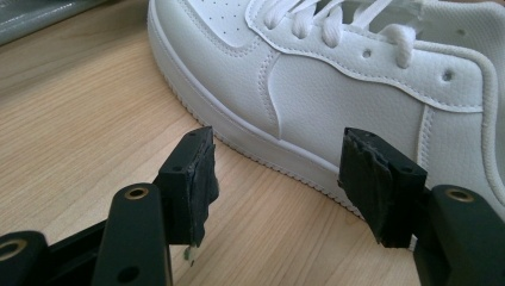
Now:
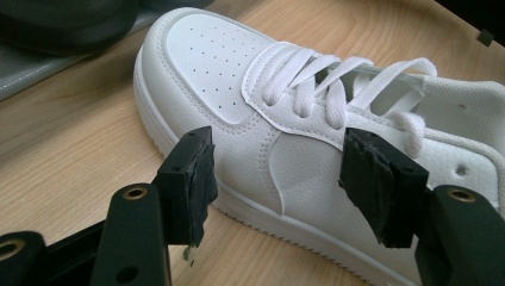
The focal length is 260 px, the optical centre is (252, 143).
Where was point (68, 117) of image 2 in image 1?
[88, 52]
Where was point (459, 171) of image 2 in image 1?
[445, 76]
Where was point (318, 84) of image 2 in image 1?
[319, 10]
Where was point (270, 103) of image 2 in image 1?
[271, 26]
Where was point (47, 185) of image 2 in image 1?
[67, 106]
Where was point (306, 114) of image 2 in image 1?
[304, 35]
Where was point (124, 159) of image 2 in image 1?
[137, 90]
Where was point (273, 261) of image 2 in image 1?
[271, 190]
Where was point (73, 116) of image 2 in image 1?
[92, 51]
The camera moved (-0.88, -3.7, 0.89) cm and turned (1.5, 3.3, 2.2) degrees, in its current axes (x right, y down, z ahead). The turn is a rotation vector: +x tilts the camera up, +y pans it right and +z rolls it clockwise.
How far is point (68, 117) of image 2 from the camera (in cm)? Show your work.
In image 1: (88, 52)
Lens distortion: small
With the camera's turn undone = (88, 52) rotated by (-1.5, -3.3, -2.2) degrees = (64, 63)
Disparity in y = 63 - 117 = -54 px
Pixels from centre = 63 - 143 = -80 px
Depth = (focal length × move down - pixels from centre × move ahead) / disparity = (260 × (-3.7) - (-80) × 0.89) / (-54) = (-962 - (-71.2)) / (-54) = -890.8 / (-54) = 16.5 cm
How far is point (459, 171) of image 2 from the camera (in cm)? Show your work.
In image 1: (445, 76)
Lens distortion: small
With the camera's turn undone = (445, 76) rotated by (-1.5, -3.3, -2.2) degrees = (419, 79)
Disparity in y = 79 - 171 = -92 px
Pixels from centre = 79 - 143 = -64 px
Depth = (focal length × move down - pixels from centre × move ahead) / disparity = (260 × (-3.7) - (-64) × 0.89) / (-92) = (-962 - (-56.96)) / (-92) = -905.04 / (-92) = 9.8 cm
